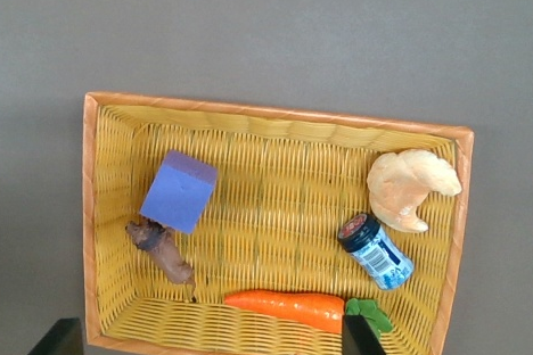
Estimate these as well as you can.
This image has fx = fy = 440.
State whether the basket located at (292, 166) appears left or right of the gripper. right
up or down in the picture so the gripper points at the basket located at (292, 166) up
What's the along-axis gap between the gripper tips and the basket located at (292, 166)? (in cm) 34.5
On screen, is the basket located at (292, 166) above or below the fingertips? above
